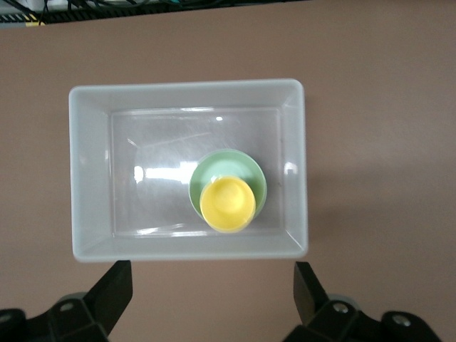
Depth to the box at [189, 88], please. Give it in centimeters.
38.8
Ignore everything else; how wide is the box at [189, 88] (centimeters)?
32.5
